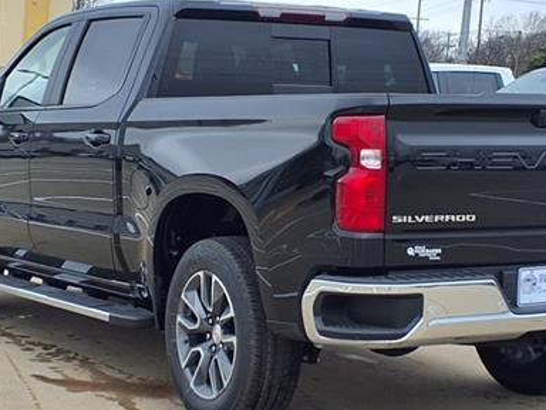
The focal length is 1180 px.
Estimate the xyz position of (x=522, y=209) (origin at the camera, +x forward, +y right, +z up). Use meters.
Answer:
(4.87, 1.03, -0.02)

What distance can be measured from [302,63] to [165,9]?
0.84m

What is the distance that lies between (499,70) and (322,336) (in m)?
14.8

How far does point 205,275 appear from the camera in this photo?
5.40m

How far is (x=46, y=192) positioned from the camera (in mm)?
6819

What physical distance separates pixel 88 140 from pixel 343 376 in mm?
1874

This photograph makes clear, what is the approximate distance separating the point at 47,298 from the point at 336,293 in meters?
2.50

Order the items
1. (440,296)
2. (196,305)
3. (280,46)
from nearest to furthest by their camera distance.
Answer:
(440,296) < (196,305) < (280,46)

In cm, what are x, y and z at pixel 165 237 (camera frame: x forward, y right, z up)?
(583, -52, -16)

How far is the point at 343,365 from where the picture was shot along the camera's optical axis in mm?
6739

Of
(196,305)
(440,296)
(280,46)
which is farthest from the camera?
(280,46)

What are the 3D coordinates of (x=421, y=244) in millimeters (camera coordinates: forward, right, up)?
(4644, 585, -154)

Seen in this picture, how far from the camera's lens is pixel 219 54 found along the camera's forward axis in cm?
636

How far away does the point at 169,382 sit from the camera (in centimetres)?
630

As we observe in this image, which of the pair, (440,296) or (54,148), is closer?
(440,296)

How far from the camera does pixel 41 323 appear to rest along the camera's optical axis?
7841 millimetres

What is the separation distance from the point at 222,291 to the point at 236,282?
7.1 inches

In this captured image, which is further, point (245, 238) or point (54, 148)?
point (54, 148)

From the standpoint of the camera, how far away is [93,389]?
6136 millimetres

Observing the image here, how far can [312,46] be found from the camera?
21.8 feet

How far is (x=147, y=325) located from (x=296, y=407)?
85cm

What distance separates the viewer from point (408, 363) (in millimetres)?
6812

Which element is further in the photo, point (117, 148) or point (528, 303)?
point (117, 148)
